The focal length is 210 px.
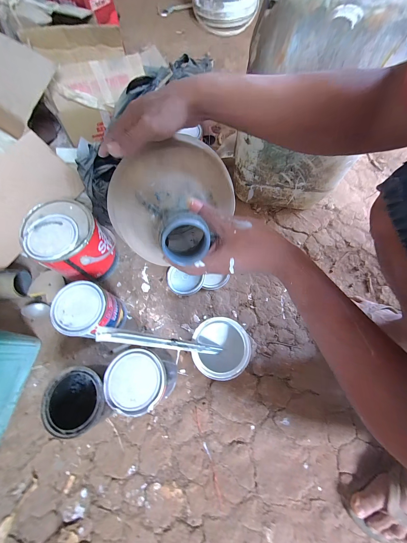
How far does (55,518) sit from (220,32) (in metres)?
1.875

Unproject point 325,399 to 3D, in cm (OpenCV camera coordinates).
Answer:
(26.8, 28.1, 47.2)

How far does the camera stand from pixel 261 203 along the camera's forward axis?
25.74 inches

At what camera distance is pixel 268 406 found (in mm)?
468

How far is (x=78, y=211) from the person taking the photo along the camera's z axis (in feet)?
1.559

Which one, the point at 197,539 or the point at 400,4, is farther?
the point at 197,539

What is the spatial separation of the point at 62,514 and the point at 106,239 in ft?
1.845

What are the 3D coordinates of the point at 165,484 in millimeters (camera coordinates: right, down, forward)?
(-76, 427, 431)

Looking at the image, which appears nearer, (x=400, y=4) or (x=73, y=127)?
(x=400, y=4)

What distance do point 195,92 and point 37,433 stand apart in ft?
2.280

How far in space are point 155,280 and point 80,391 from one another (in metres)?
0.293

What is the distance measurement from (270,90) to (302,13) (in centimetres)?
14.1

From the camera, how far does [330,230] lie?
0.624 m

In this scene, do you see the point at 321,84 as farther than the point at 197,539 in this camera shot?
No

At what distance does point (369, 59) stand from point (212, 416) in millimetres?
680

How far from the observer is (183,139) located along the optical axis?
0.334 meters

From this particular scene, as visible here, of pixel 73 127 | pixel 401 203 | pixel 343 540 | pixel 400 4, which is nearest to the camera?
pixel 401 203

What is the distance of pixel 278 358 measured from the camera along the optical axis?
0.507m

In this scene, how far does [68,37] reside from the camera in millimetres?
636

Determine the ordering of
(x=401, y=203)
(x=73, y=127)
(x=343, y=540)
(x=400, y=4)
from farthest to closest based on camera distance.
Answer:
(x=73, y=127)
(x=343, y=540)
(x=400, y=4)
(x=401, y=203)

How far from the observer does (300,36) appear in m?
0.299

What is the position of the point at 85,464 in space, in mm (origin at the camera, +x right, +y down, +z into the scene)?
(-245, 401, 446)

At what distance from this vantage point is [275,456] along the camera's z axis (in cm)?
44.5
